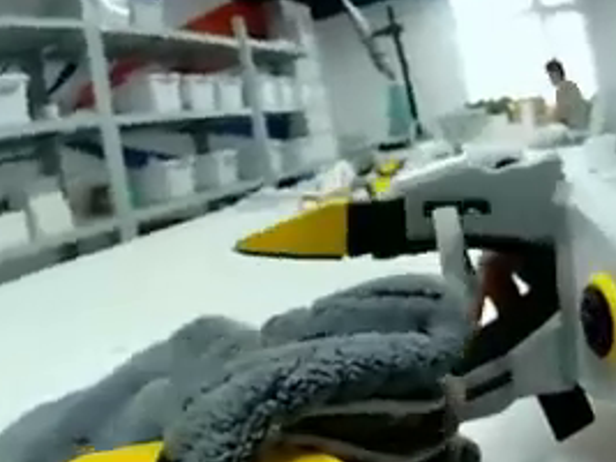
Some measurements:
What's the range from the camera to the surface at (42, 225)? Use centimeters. 228.8
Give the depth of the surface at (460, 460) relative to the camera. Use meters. 0.209
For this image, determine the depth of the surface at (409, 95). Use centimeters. 210.8
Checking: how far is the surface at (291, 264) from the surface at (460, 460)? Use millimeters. 490
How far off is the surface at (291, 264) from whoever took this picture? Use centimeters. 68.4
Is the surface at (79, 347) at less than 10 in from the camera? No.
